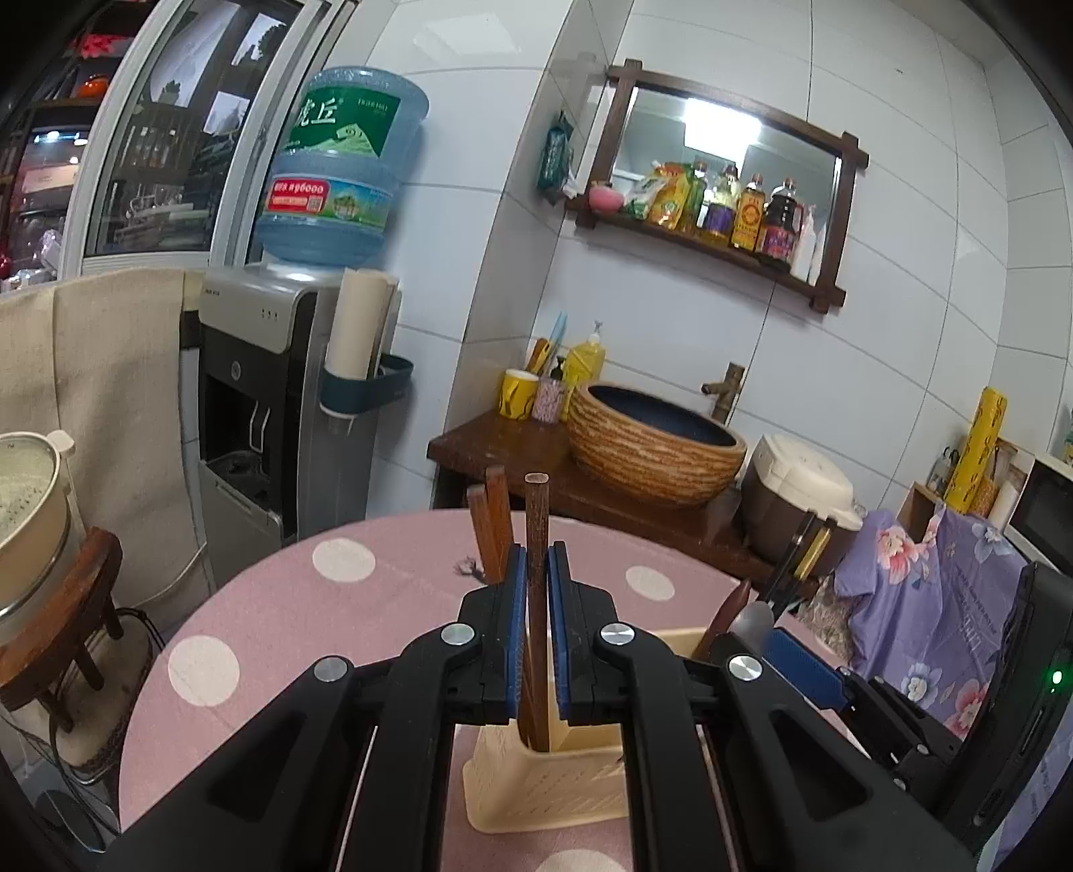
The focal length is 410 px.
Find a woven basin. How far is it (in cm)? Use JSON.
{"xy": [661, 452], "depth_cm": 66.8}
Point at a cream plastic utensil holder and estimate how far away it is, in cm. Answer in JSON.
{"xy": [520, 788], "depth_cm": 14.4}
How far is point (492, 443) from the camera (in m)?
0.828
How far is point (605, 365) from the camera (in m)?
1.079
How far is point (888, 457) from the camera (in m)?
0.897
